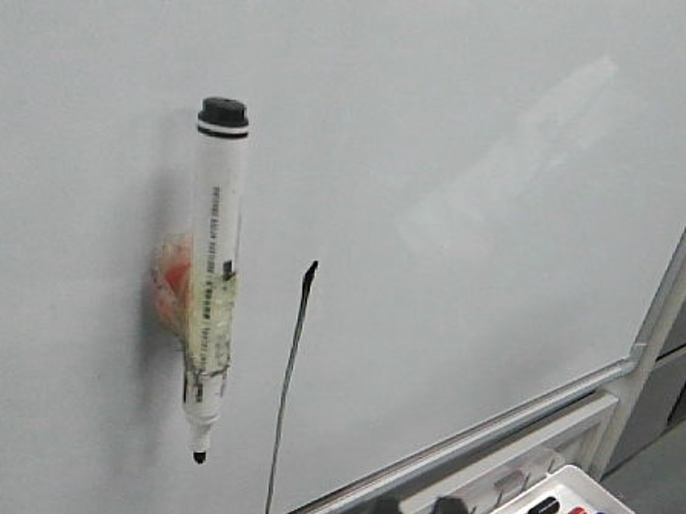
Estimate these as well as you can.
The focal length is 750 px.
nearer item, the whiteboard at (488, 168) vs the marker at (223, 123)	marker
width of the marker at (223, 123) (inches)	0.6
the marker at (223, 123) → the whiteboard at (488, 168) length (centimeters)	17.1
